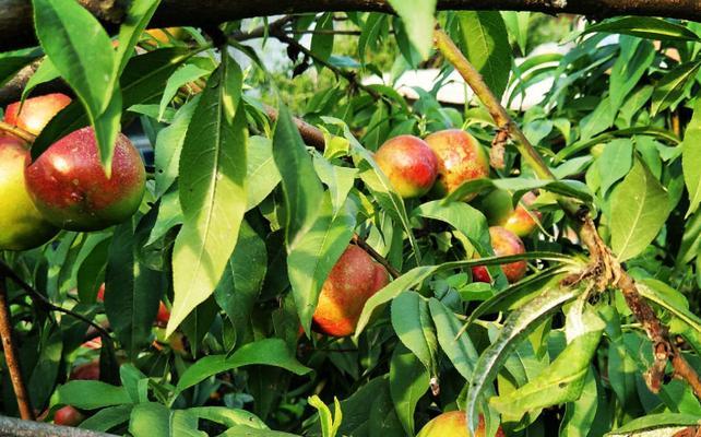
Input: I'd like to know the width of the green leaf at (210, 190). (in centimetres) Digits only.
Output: 2.9
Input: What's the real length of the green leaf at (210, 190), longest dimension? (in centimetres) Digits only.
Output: 12.4
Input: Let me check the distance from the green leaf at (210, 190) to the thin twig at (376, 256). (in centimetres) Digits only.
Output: 27.7
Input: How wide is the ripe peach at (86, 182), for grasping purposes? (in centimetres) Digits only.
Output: 6.3
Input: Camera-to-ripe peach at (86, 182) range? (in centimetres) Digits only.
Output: 77.4
